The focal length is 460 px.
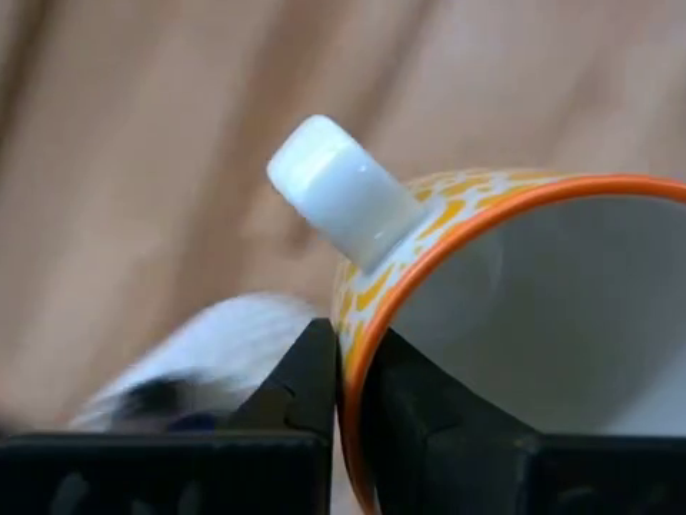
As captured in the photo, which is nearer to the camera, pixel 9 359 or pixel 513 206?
pixel 513 206

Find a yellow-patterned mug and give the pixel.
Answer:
(535, 315)

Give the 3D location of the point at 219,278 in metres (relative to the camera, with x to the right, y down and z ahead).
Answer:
(-0.081, 0.014, 0.298)

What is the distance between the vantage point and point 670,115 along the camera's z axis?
27.1 cm

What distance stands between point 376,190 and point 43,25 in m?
0.30

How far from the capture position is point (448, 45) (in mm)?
270

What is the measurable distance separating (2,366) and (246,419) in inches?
13.91

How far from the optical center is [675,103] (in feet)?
0.89

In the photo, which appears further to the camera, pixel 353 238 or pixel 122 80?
pixel 122 80

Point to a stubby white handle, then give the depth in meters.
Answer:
[340,186], 0.086 meters

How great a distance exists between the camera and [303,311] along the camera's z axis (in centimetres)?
28.3

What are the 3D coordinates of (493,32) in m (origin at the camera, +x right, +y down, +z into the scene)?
(0.085, -0.127, 0.268)

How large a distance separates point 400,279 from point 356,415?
2.6cm

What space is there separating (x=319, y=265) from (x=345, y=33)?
0.454ft

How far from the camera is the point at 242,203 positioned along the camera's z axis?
0.951 feet

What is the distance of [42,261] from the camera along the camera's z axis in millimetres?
302

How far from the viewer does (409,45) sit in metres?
0.27

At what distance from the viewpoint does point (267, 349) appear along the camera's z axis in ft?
0.69

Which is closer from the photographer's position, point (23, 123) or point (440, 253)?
point (440, 253)
